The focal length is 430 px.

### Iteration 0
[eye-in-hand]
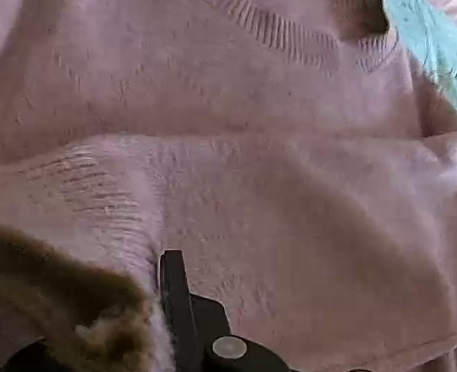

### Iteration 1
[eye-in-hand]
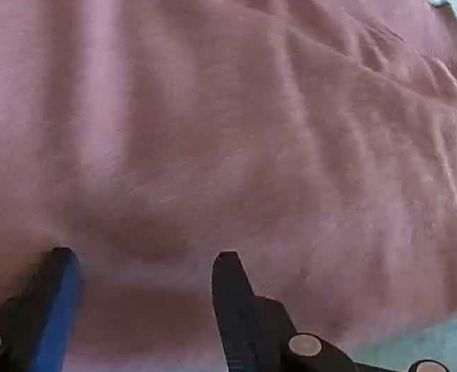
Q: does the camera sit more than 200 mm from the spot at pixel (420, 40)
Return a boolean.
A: True
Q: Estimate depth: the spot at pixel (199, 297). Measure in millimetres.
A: 126 mm
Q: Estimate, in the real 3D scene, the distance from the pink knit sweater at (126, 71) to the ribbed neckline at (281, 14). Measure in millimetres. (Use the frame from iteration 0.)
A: 142 mm
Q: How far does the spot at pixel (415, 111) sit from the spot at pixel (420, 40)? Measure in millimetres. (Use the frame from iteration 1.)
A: 159 mm
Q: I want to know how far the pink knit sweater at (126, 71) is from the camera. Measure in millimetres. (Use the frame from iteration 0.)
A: 188 mm
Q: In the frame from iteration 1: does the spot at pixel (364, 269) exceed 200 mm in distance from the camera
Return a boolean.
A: False
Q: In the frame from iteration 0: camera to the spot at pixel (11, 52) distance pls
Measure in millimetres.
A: 157 mm
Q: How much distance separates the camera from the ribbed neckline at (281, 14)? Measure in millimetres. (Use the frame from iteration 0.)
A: 282 mm
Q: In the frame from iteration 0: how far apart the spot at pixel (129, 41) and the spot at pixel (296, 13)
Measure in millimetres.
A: 147 mm
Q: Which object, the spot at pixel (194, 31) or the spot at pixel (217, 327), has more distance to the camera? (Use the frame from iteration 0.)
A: The spot at pixel (194, 31)
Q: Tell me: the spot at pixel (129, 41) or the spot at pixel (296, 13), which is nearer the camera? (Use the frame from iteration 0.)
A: The spot at pixel (129, 41)
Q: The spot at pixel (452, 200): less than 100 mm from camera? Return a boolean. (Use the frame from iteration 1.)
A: False
